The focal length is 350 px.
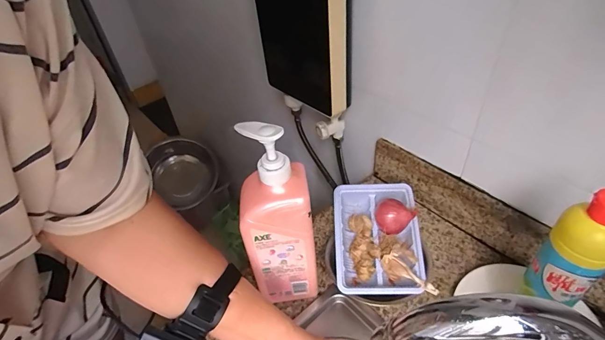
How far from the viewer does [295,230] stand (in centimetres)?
40.1

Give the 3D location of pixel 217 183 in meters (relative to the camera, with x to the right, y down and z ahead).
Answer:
(-0.355, 0.055, 1.470)

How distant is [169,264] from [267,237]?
0.359ft

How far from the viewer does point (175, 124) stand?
1605mm

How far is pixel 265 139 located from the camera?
0.346m

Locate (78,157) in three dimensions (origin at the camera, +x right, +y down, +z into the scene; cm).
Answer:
(-16.9, -0.9, 26.6)

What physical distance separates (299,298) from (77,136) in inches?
14.25

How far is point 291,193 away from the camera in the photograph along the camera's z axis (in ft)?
1.253

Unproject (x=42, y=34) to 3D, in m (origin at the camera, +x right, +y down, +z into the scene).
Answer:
(-0.164, -0.086, 0.223)

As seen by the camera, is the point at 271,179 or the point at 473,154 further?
the point at 473,154

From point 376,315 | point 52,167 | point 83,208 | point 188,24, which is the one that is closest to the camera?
point 52,167

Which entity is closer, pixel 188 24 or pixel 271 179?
pixel 271 179

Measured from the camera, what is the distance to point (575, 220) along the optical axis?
1.061ft

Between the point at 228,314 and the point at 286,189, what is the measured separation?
141mm

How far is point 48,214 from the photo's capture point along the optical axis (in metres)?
0.294

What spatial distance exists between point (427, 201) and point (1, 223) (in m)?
0.560

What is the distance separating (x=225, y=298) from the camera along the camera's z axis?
36.1 cm

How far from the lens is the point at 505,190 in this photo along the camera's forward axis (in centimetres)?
51.0

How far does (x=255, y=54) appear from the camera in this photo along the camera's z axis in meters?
1.220

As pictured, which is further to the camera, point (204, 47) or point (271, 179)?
point (204, 47)

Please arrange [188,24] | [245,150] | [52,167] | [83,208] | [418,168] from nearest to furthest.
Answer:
[52,167], [83,208], [418,168], [188,24], [245,150]

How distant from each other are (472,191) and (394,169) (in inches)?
5.51

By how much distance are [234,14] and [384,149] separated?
2.567 ft
